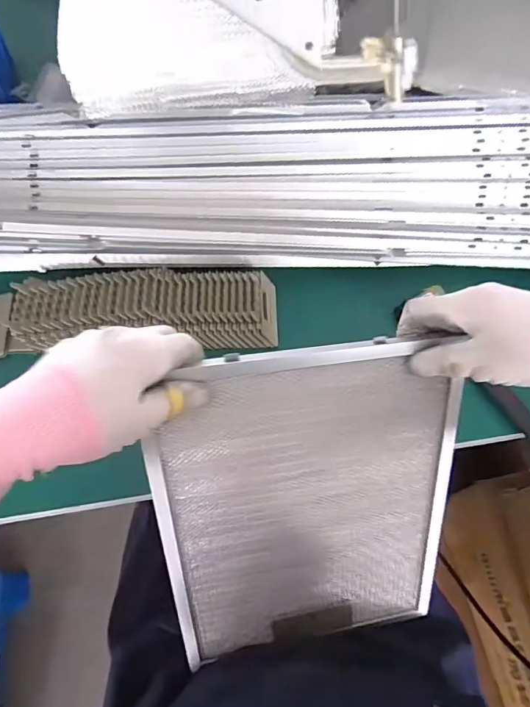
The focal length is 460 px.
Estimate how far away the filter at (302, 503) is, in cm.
41.3
